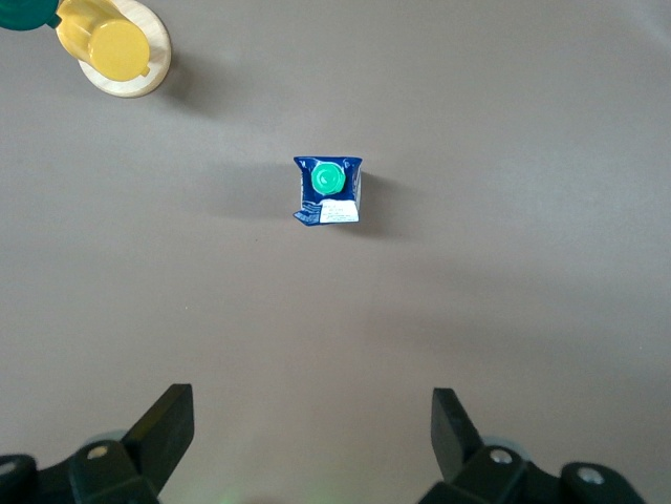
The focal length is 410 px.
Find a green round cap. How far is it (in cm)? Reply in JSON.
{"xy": [327, 173], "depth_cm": 40.6}
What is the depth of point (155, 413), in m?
0.127
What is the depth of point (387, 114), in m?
0.589
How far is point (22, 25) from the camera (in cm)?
33.5
